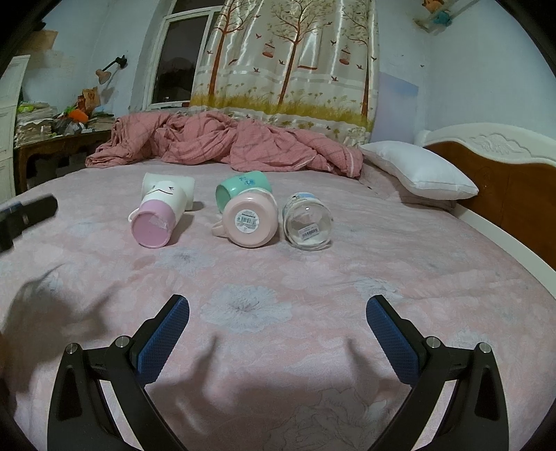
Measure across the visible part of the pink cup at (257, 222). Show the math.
Physical span ≈ 8.2 cm
Edge pixels: (226, 204), (275, 233)
Apparent span = √((275 - 226)² + (233 - 204)²) = 57 px
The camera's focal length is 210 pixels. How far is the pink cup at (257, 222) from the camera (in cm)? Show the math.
Distance from the camera = focal length · physical span / apparent span = 210 · 8.2 / 57 = 30.2 cm
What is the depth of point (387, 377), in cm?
12.3
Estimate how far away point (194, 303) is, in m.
0.184
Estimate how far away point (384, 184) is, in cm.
90.0
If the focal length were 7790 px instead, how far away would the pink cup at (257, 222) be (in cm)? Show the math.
Distance from the camera = focal length · physical span / apparent span = 7790 · 8.2 / 57 = 1120.7 cm
